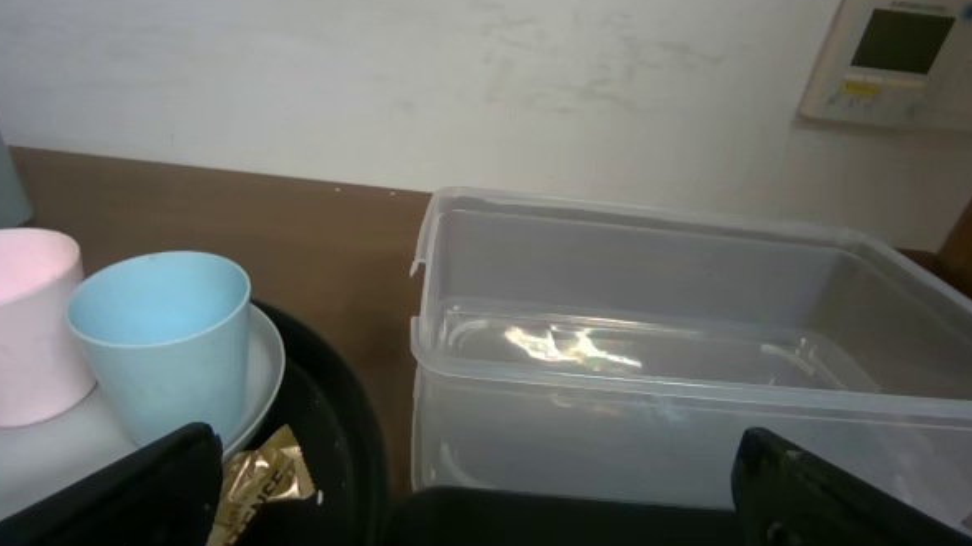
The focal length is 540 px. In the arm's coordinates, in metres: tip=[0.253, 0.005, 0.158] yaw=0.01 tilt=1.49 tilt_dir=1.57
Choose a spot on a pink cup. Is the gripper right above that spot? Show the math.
Pink cup: pixel (22, 376)
Spot straight below the gripper: below the image
Gap right in the image ≈ -0.209 m
Gap up in the image ≈ 0.128 m
Image right, in the arm's axes = (cos(yaw), sin(yaw)) = (cos(0.01), sin(0.01)) = (1.000, 0.010)
Image up, in the arm's axes = (-sin(yaw), cos(yaw)) = (-0.010, 1.000)
Move = gap right * image right + gap up * image up = -0.209 * (1.000, 0.010) + 0.128 * (-0.010, 1.000) = (-0.210, 0.126) m
Goal = tip + move = (0.253, 0.005) + (-0.210, 0.126) = (0.043, 0.131) m
Length of the move = sqrt((-0.210)^2 + 0.126^2) = 0.245 m
Lined up (within 0.02 m)? 0.245 >= 0.02, so no
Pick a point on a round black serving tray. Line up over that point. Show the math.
Round black serving tray: pixel (330, 523)
Spot straight below the gripper: below the image
Gap right in the image ≈ -0.052 m
Gap up in the image ≈ 0.095 m
Image right, in the arm's axes = (cos(yaw), sin(yaw)) = (cos(0.01), sin(0.01)) = (1.000, 0.010)
Image up, in the arm's axes = (-sin(yaw), cos(yaw)) = (-0.010, 1.000)
Move = gap right * image right + gap up * image up = -0.052 * (1.000, 0.010) + 0.095 * (-0.010, 1.000) = (-0.053, 0.094) m
Goal = tip + move = (0.253, 0.005) + (-0.053, 0.094) = (0.200, 0.099) m
Length of the move = sqrt((-0.053)^2 + 0.094^2) = 0.108 m
Lined up to begin with (within 0.02 m)? 0.108 >= 0.02, so no
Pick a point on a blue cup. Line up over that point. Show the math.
Blue cup: pixel (157, 309)
Spot straight below the gripper: below the image
Gap right in the image ≈ -0.160 m
Gap up in the image ≈ 0.167 m
Image right, in the arm's axes = (cos(yaw), sin(yaw)) = (cos(0.01), sin(0.01)) = (1.000, 0.010)
Image up, in the arm's axes = (-sin(yaw), cos(yaw)) = (-0.010, 1.000)
Move = gap right * image right + gap up * image up = -0.160 * (1.000, 0.010) + 0.167 * (-0.010, 1.000) = (-0.162, 0.165) m
Goal = tip + move = (0.253, 0.005) + (-0.162, 0.165) = (0.091, 0.170) m
Length of the move = sqrt((-0.162)^2 + 0.165^2) = 0.231 m
Lined up to begin with (within 0.02 m)? 0.231 >= 0.02, so no
